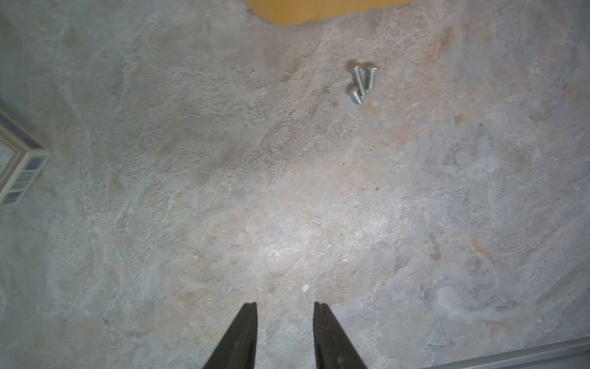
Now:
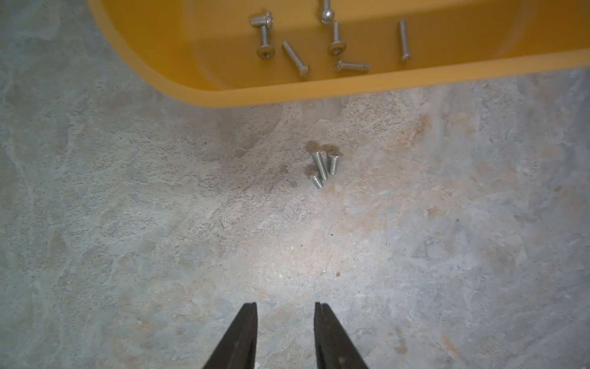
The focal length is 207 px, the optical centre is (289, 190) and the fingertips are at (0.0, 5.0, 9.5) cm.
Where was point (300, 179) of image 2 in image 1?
[340, 99]
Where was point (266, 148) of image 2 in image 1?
[309, 70]
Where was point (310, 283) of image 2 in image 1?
[353, 200]
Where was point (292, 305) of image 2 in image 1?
[337, 223]
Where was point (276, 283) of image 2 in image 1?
[321, 203]
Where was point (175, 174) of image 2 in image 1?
[226, 104]
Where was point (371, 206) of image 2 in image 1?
[405, 119]
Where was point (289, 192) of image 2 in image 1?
[330, 112]
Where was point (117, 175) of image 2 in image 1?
[171, 110]
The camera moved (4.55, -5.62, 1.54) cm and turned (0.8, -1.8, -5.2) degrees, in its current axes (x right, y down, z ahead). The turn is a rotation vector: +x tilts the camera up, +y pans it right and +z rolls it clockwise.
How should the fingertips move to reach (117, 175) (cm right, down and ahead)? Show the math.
In image 1: (171, 110)
Lens distortion: small
With the camera's turn undone = (171, 110) rotated by (-0.8, 1.8, 5.2) degrees = (187, 105)
Parallax in x = 187 - 117 = 70 px
Pixels from centre = 187 - 289 = -102 px
Depth = (focal length × move right - pixels from centre × move ahead) / parallax = (207 × 4.55 - (-102) × 1.54) / 70 = (941.85 - (-157.08)) / 70 = 1098.93 / 70 = 15.7 cm
Right of the camera = (x - centre x) × depth / focal length = (117 - 289) × 15.7 / 207 = -13.0 cm
Down from the camera = (y - centre y) × depth / focal length = (175 - 190) × 15.7 / 207 = -1.1 cm
From the fingertips = (right, down, depth) - fingertips = (-13.0, -1.1, 15.7) - (0.0, 5.0, 9.5) = (-13.0, -6.1, 6.2) cm
Between the fingers? no
